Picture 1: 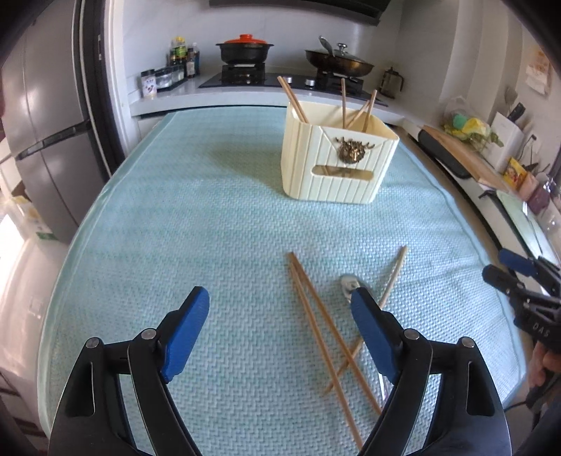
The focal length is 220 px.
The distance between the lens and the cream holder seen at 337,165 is 11.3 inches.
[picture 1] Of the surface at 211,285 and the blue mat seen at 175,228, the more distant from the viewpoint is the blue mat seen at 175,228.
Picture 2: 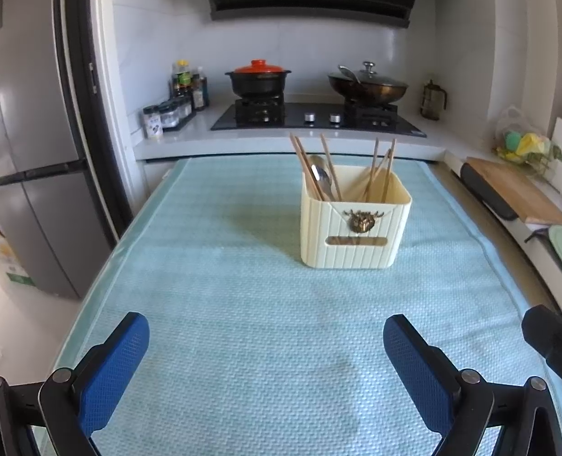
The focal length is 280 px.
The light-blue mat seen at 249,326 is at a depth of 14.3 inches.
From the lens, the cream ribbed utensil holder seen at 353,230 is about 15.7 inches away.
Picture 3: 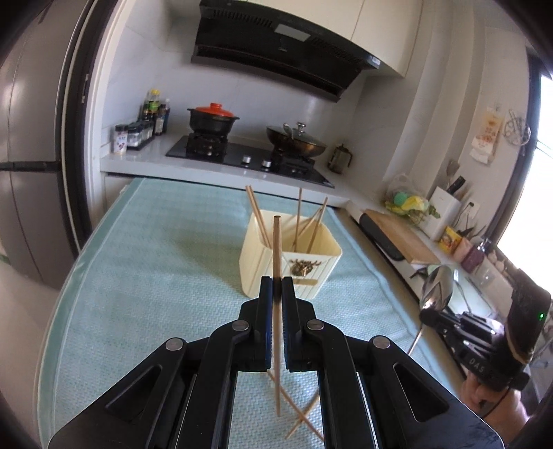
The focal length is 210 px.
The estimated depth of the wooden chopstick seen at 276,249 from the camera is 5.7 inches.
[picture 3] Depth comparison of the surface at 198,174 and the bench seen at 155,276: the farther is the surface at 198,174.
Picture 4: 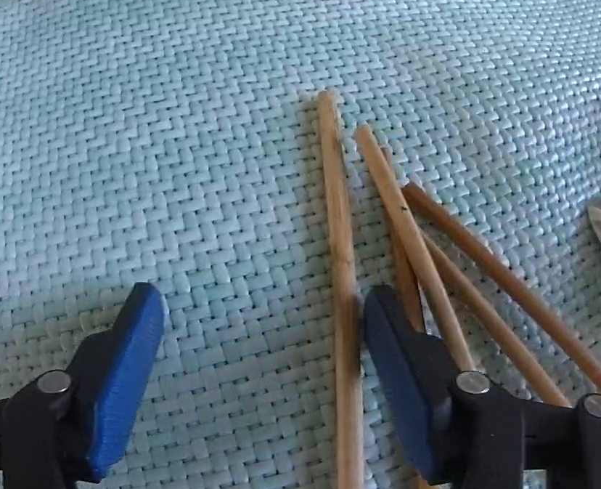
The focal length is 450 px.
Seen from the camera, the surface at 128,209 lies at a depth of 5.3 inches.
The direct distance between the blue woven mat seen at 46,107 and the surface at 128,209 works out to 2.4 inches.
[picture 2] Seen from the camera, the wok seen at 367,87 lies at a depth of 34.1 inches.
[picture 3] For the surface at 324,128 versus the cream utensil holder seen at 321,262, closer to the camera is the cream utensil holder seen at 321,262.
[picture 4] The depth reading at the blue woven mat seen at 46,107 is 5.8 inches.
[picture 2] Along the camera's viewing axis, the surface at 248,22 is 41.0 inches out.
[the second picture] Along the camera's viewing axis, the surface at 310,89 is 48.8 inches out.
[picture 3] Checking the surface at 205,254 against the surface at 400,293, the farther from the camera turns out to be the surface at 400,293.
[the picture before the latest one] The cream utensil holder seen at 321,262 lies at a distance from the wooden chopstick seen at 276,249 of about 9.2 inches.
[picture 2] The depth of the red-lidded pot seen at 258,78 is 35.8 inches.
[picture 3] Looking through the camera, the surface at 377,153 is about 40.6 inches away.
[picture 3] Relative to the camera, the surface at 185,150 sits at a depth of 32.0 inches.
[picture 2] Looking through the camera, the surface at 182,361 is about 12.3 inches away.
